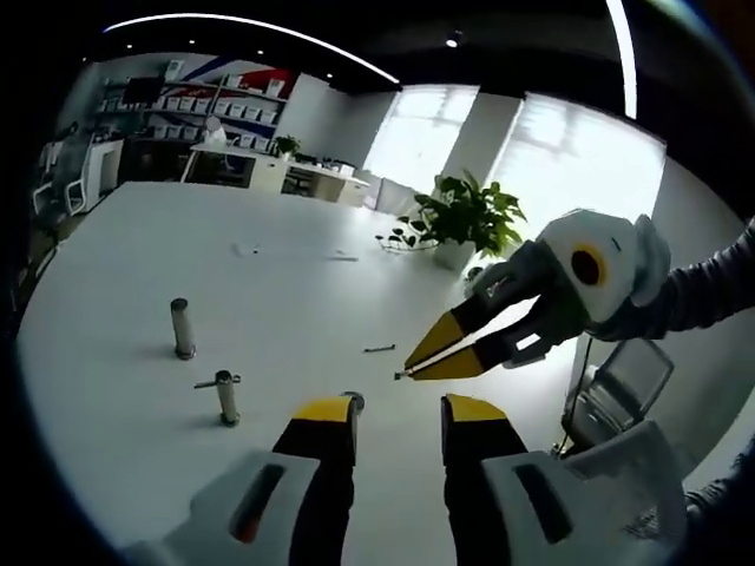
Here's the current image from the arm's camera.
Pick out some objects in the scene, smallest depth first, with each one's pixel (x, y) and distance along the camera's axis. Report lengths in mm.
- metal cylinder: [224, 380], 140 mm
- green potted plant: [466, 218], 793 mm
- gray chair: [394, 198], 1775 mm
- white desk: [268, 175], 2386 mm
- green potted plant: [284, 147], 2647 mm

